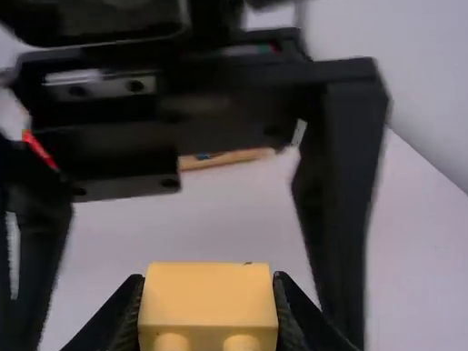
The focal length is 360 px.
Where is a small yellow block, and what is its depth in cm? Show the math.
Position in the image: (208, 321)
Edge pixels: (139, 319), (276, 319)
Span in the image = 276 − 139 = 137 px
Physical span ≈ 3.1 cm
Distance = focal length × physical span / span in the image = 360 × 3.1 / 137 = 8.1 cm
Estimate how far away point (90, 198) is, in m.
0.16
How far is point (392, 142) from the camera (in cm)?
52.1
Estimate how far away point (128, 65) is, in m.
0.12
